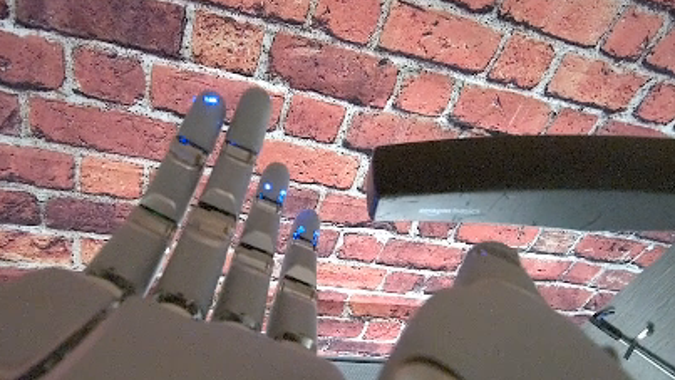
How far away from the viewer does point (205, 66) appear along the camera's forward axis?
48.7cm

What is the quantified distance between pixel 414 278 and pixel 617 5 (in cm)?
49.8

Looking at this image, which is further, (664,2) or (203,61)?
(664,2)

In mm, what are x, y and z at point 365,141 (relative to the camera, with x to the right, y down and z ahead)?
(39, -68, 614)

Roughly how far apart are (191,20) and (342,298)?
0.552 metres

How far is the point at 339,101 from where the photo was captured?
0.569 m

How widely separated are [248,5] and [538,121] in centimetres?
50.2

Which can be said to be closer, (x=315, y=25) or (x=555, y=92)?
(x=315, y=25)

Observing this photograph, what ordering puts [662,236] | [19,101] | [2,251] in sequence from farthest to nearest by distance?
[662,236] > [2,251] > [19,101]

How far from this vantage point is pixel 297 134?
57.2cm

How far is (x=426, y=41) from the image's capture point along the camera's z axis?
0.569m

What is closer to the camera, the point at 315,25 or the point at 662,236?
the point at 315,25

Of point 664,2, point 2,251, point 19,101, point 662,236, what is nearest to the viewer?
point 19,101

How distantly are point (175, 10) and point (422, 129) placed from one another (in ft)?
1.293

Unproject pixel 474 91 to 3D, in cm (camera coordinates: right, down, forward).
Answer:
(19.9, -13.4, 63.2)

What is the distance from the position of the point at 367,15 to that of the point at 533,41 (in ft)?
0.850

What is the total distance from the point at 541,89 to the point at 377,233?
32.5 centimetres

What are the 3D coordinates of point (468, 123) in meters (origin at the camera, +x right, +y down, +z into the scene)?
(0.199, -0.094, 0.658)

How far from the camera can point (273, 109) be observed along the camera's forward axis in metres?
0.542

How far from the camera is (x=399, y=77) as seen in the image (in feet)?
1.912

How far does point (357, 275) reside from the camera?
0.757 m

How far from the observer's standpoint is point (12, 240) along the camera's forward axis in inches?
19.74

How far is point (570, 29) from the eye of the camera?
2.082 ft
